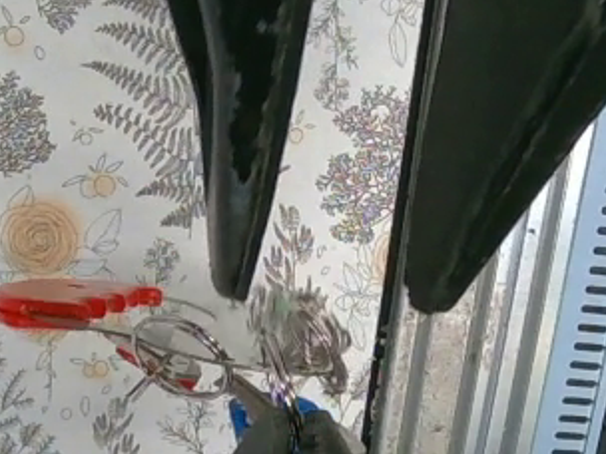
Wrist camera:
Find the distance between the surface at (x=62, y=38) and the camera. 38.8 cm
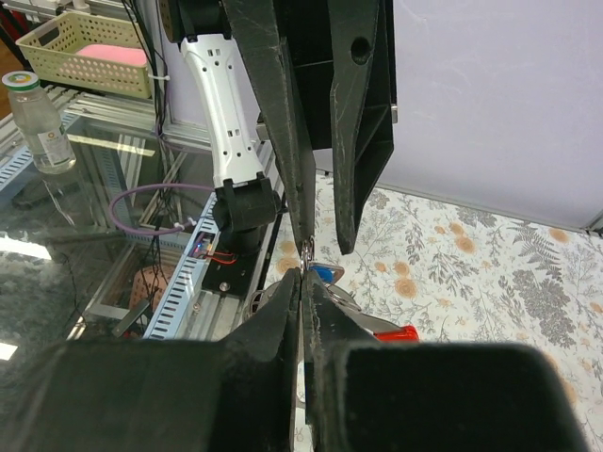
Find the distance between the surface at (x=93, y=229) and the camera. 60.2 cm
